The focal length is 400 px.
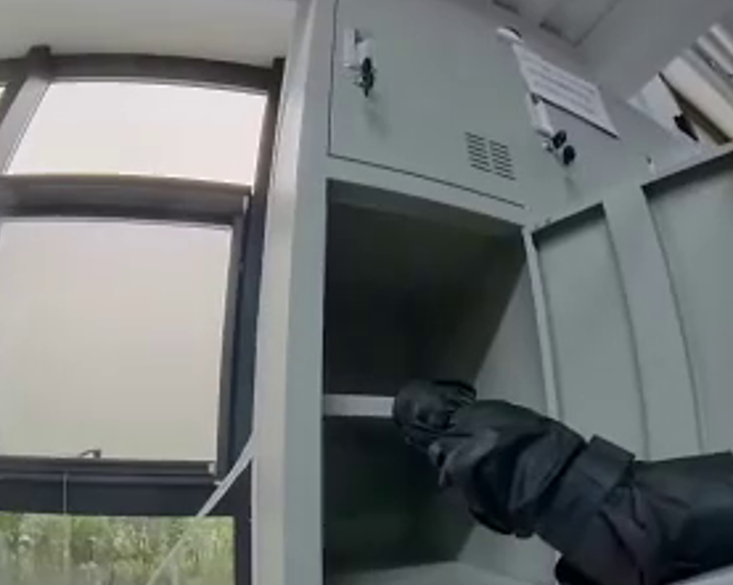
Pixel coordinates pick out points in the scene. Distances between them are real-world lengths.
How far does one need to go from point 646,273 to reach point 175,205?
1.236 metres

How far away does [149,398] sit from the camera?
986 millimetres

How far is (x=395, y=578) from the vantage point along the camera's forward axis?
16.27 inches

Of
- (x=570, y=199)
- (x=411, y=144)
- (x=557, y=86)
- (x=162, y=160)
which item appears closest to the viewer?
(x=411, y=144)

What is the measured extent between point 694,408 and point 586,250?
0.208 metres

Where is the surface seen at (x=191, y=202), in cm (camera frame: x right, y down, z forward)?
(-53.0, -29.4, 122.2)

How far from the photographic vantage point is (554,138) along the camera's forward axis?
587 mm

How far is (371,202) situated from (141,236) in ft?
3.350

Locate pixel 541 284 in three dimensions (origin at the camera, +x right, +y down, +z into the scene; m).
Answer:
(0.199, -0.016, 0.447)

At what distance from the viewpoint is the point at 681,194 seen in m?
0.364

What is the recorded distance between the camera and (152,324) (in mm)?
1079

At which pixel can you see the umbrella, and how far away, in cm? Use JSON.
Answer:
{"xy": [586, 496], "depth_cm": 16.0}

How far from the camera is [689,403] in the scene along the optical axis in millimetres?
282

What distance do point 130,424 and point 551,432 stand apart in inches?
42.70

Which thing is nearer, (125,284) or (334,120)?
(334,120)

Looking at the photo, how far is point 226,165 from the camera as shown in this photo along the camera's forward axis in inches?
54.52

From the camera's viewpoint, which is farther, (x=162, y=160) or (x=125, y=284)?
(x=162, y=160)

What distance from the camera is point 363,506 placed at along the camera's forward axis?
660 mm
